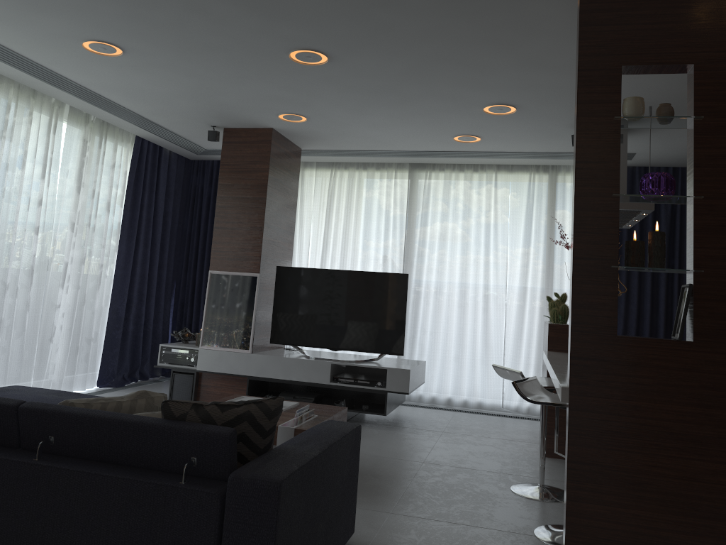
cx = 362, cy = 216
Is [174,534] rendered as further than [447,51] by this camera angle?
No

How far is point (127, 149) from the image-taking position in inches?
251

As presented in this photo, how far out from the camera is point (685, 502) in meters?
2.35

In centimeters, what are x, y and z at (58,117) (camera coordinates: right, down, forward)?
(-266, -86, 547)

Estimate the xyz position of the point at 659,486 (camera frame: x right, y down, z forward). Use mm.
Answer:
(1125, 1025, 2381)

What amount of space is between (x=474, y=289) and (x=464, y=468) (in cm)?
269

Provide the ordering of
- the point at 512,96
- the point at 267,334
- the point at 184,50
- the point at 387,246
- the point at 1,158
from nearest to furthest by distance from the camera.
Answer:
the point at 184,50 → the point at 512,96 → the point at 1,158 → the point at 267,334 → the point at 387,246

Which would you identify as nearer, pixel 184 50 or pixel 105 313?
pixel 184 50

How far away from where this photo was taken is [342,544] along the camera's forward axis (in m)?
2.57

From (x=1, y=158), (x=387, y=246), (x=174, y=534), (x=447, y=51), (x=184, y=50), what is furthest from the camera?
(x=387, y=246)

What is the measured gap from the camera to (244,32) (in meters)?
3.68

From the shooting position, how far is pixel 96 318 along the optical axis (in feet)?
19.6

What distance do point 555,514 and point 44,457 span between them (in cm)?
252

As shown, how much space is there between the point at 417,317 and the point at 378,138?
6.61 feet

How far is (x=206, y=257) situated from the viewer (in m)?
7.29

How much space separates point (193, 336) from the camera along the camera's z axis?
19.8 ft

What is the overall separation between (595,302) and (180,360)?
4.20 meters

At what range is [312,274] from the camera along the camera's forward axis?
5653mm

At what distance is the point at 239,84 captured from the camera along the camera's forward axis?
462 cm

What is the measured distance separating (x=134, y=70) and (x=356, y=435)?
10.2 ft

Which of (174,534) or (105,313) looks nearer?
(174,534)

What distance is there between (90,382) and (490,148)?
4442 millimetres

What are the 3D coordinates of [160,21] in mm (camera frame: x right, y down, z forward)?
(-1169, -1125, 3618)
